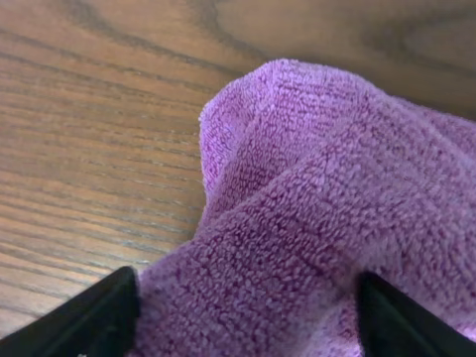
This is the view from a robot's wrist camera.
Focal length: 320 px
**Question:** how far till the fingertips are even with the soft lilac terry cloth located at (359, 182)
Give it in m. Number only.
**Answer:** 0.012

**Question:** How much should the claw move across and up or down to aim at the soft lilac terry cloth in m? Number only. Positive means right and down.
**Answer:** [+0.033, -0.031]

